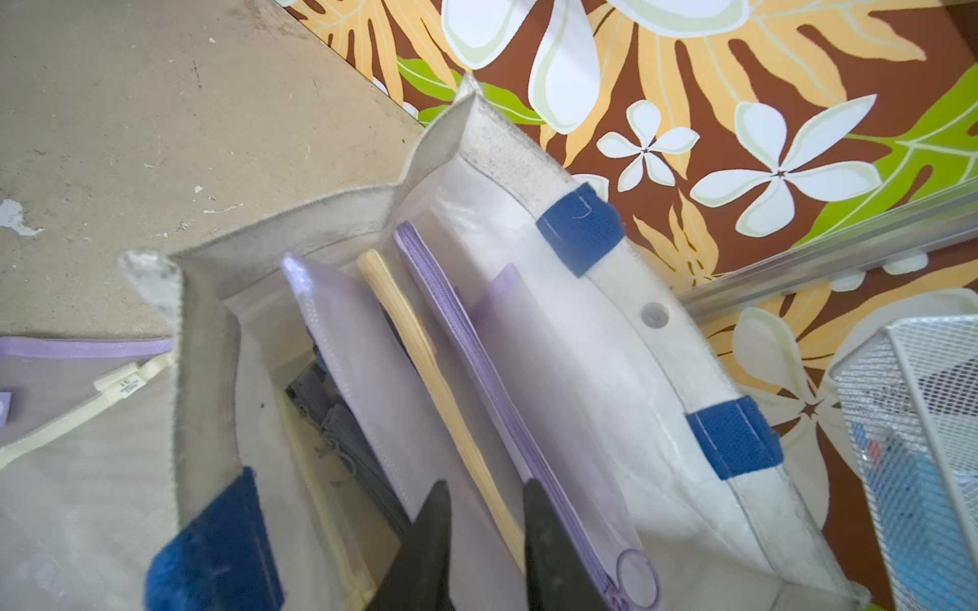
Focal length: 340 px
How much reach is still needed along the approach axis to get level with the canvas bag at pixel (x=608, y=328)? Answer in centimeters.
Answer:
12.2
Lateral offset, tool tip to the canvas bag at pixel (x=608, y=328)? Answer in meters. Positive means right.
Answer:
0.074
